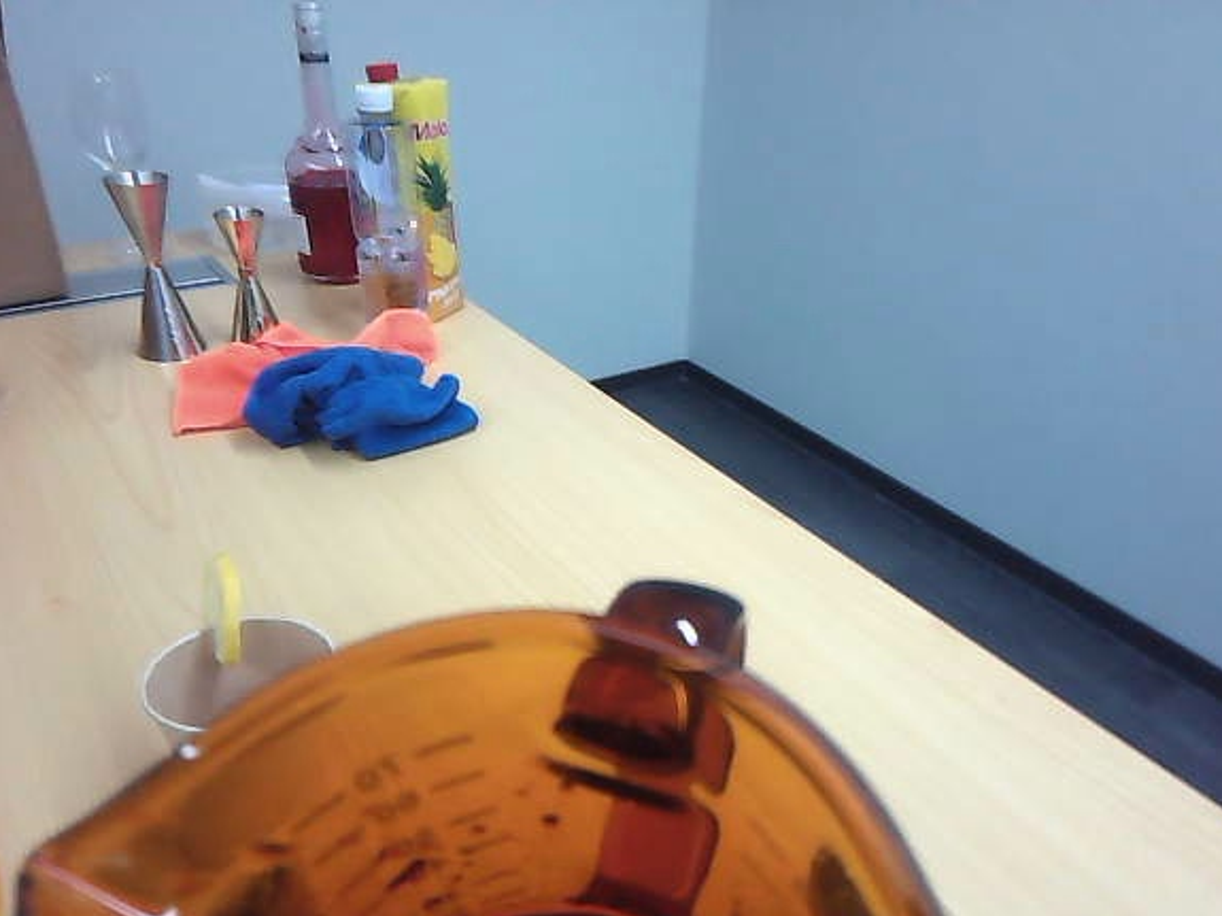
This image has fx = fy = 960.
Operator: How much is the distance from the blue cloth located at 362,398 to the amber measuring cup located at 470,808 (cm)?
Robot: 69.5 centimeters
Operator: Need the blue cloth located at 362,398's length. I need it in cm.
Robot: 17.4 centimeters
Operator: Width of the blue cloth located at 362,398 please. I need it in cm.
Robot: 8.4 centimeters
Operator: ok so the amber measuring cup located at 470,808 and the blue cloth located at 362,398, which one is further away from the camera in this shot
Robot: the blue cloth
